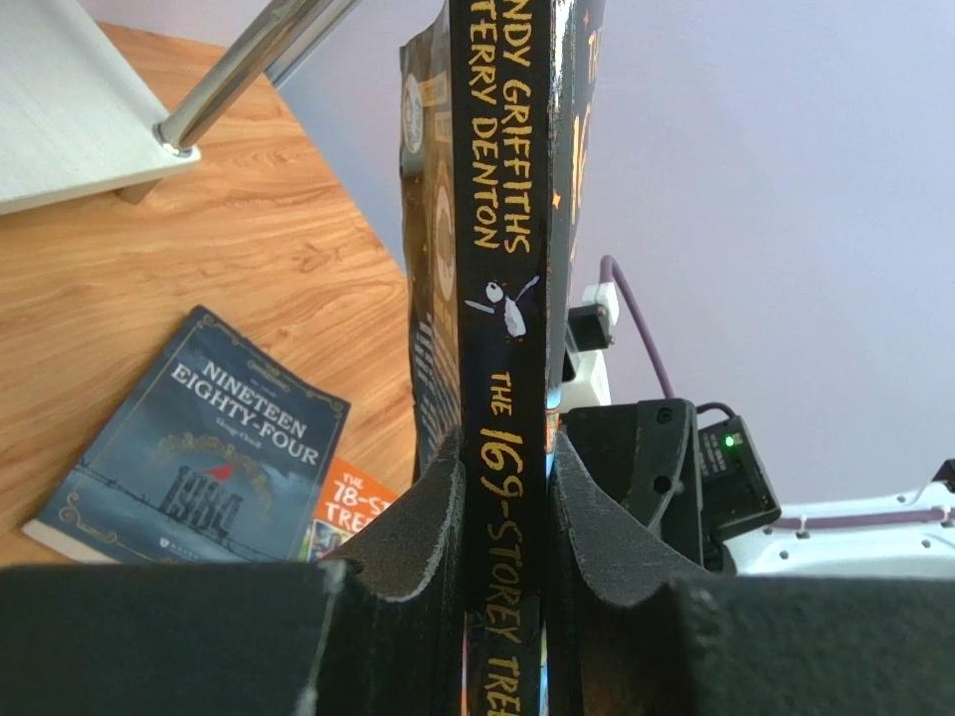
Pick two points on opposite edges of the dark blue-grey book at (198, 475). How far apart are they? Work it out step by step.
Actual span ~ 14.5 cm
Opposite edges: (112, 418), (301, 544)
Span in the image = sqrt((301 - 112)**2 + (544 - 418)**2) = 227 px
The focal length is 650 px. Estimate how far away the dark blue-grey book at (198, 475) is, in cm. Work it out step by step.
Distance from the camera = focal length * actual span / span in the image = 650 * 14.5 / 227 = 41.5 cm
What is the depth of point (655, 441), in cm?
27.8
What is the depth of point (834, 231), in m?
0.708
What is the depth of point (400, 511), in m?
0.097
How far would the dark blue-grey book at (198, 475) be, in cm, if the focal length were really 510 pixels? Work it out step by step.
Distance from the camera = focal length * actual span / span in the image = 510 * 14.5 / 227 = 32.6 cm
